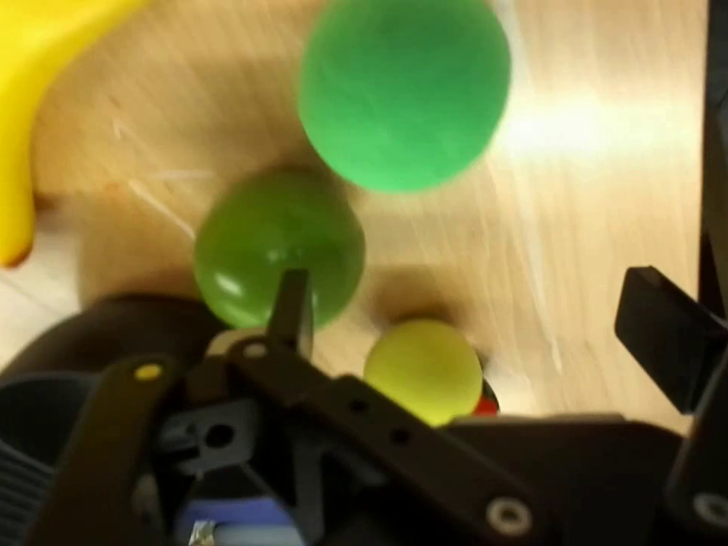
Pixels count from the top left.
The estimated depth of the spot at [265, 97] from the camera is 20.1 centimetres.
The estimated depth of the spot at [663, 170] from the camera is 21.3 centimetres.
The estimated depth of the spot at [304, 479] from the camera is 10.0 centimetres.
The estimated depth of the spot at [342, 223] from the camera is 20.8 centimetres.
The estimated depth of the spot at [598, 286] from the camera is 26.9 centimetres.
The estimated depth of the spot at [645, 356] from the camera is 14.7 centimetres.
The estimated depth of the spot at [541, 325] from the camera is 29.8 centimetres.
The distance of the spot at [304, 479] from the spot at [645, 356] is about 9.9 centimetres.
